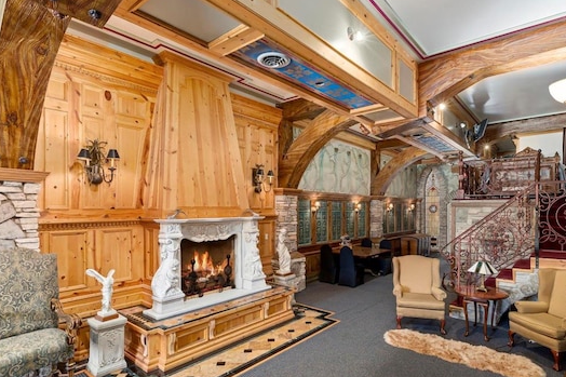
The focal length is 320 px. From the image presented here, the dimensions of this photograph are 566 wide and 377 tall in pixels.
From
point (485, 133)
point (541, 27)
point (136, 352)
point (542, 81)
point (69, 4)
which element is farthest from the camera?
point (485, 133)

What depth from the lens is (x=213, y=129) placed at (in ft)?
16.9

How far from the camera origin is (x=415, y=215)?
13.1m

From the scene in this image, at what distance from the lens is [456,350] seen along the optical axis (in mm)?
4015

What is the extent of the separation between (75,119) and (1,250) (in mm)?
1721

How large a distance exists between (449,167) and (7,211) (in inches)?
515

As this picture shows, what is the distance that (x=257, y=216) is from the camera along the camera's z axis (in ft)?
17.9

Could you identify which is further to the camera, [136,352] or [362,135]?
[362,135]

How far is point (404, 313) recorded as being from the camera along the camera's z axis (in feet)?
15.7

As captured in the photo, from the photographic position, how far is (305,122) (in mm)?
7677

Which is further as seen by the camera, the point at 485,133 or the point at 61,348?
the point at 485,133

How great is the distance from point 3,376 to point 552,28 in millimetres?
6157

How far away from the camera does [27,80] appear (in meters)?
3.20

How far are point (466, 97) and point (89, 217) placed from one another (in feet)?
21.6

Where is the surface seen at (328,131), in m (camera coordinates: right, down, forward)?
(0.88, -1.07, 6.10)

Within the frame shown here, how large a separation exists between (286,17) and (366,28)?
115 centimetres

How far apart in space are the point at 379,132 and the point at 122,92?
365 centimetres

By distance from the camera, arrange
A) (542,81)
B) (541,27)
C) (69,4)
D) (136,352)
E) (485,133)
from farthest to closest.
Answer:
(485,133)
(542,81)
(136,352)
(541,27)
(69,4)

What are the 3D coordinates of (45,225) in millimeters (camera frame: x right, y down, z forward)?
(-2808, 447, 4052)

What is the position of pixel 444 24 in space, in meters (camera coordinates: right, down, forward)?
(1.67, -1.69, 3.30)

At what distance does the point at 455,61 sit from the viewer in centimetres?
383

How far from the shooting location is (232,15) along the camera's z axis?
6.95 feet

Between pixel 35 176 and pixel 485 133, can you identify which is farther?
pixel 485 133
